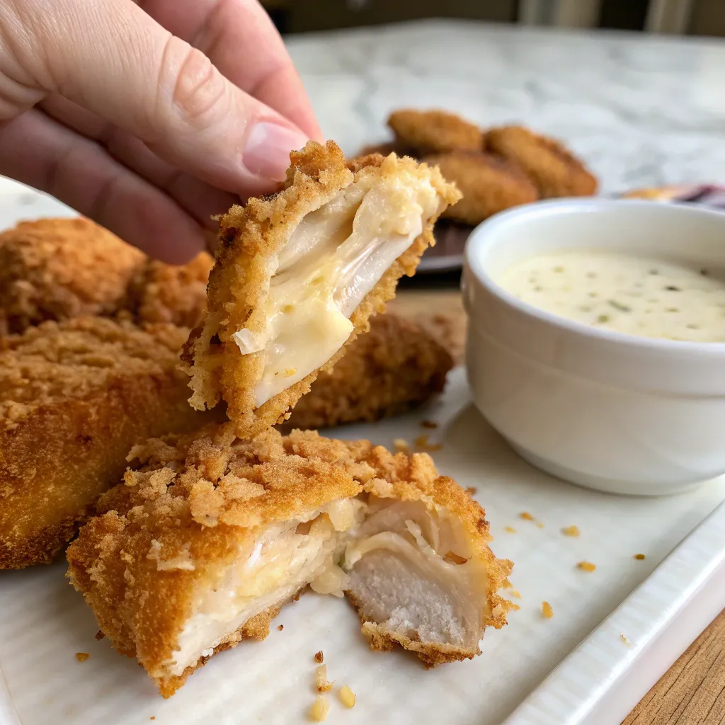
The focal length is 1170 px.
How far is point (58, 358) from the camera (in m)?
0.435
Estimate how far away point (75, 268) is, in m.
0.497
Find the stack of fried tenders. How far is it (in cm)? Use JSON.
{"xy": [489, 163], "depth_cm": 68.5}
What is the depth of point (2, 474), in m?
0.381
